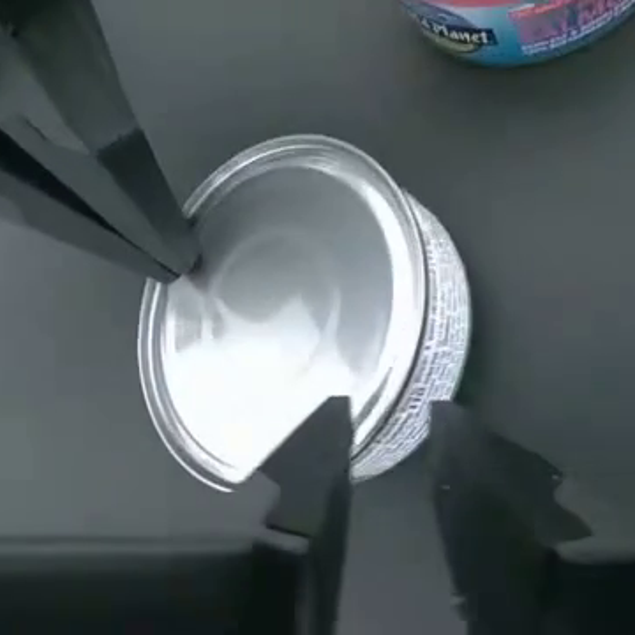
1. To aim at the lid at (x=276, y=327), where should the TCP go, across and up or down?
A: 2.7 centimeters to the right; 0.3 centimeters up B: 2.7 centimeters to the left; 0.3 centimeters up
B: 2.7 centimeters to the left; 0.3 centimeters up
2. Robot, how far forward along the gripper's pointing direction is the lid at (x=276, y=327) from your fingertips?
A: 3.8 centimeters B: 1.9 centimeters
A: 3.8 centimeters
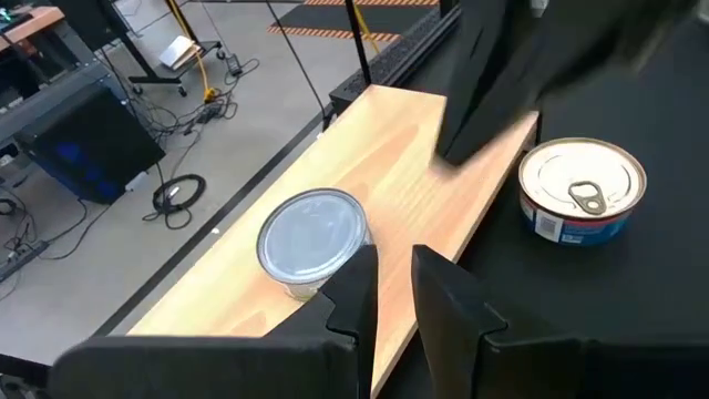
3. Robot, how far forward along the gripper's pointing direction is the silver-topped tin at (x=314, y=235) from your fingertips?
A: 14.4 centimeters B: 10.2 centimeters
A: 14.4 centimeters
